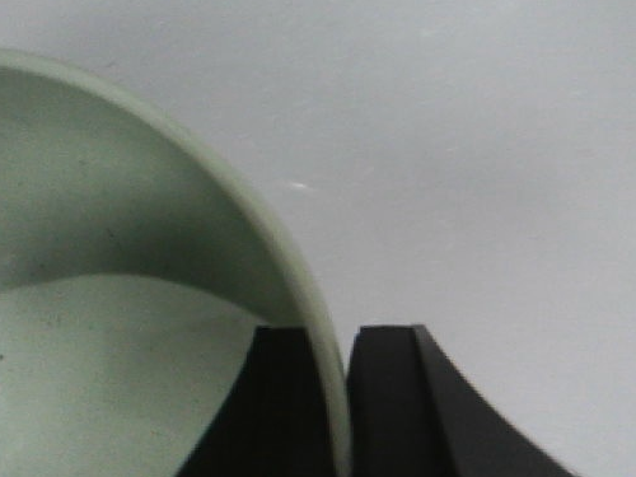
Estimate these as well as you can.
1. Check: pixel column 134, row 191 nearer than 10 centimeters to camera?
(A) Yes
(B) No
B
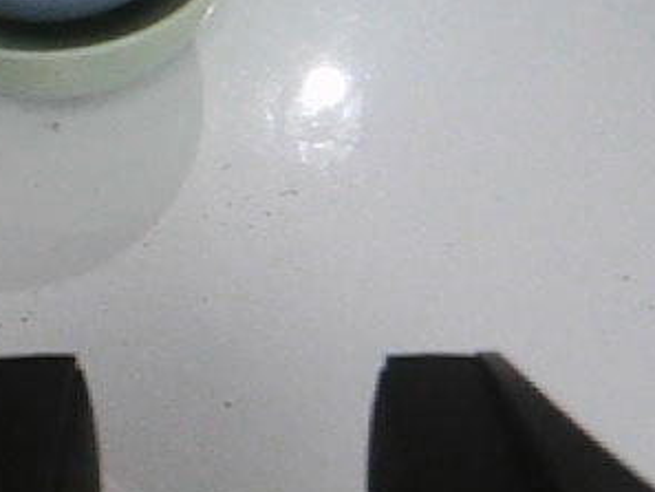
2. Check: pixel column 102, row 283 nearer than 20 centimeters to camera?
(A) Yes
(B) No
B
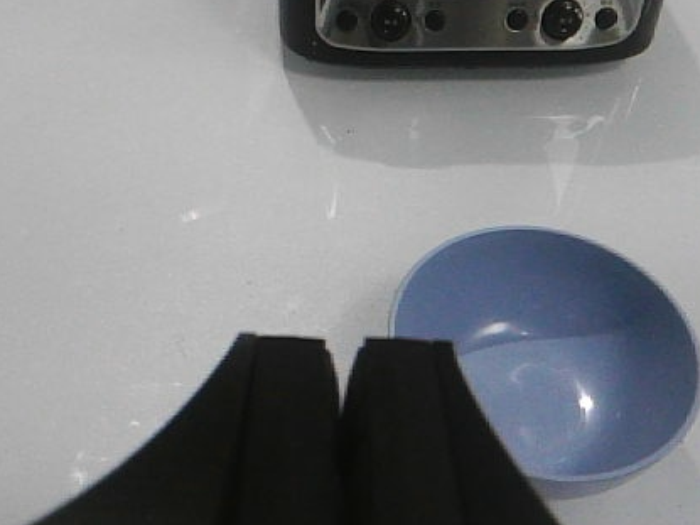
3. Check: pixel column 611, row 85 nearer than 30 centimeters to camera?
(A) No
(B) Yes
A
